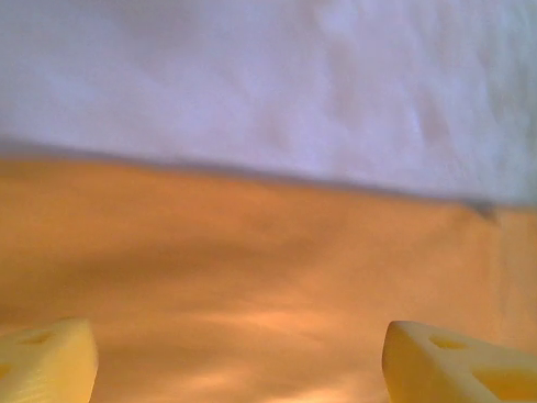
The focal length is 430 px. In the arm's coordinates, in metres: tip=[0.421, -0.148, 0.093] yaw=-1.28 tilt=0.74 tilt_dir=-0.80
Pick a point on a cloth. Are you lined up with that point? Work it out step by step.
Cloth: pixel (239, 300)
Where the gripper would land if it went straight down: (115, 264)
Gap right in the image ~ 0.048 m
Gap up in the image ~ -0.023 m
Image right, in the arm's axes = (cos(yaw), sin(yaw)) = (cos(-1.28), sin(-1.28)) = (0.287, -0.958)
Image up, in the arm's axes = (-sin(yaw), cos(yaw)) = (0.958, 0.287)
Move = gap right * image right + gap up * image up = 0.048 * (0.287, -0.958) + (-0.023) * (0.958, 0.287) = (-0.008, -0.053) m
New position = tip + move = (0.421, -0.148) + (-0.008, -0.053) = (0.413, -0.201) m
Distance to move = sqrt((-0.008)**2 + (-0.053)**2) = 0.054 m
Lined up (within 0.02 m)? 0.054 >= 0.02, so no
